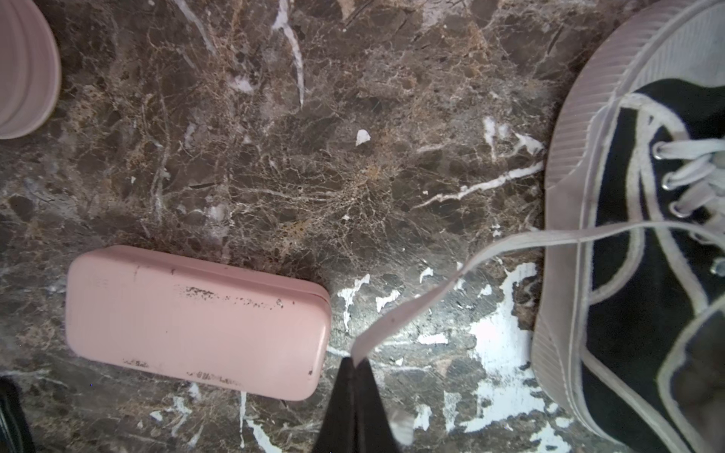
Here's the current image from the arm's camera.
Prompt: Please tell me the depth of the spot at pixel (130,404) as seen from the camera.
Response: About 21 cm

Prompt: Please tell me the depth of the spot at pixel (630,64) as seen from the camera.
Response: About 13 cm

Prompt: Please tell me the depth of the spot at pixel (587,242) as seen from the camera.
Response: About 15 cm

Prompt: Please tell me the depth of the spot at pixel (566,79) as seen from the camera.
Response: About 16 cm

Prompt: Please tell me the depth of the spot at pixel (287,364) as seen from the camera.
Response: About 16 cm

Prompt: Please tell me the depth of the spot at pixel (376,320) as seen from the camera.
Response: About 19 cm

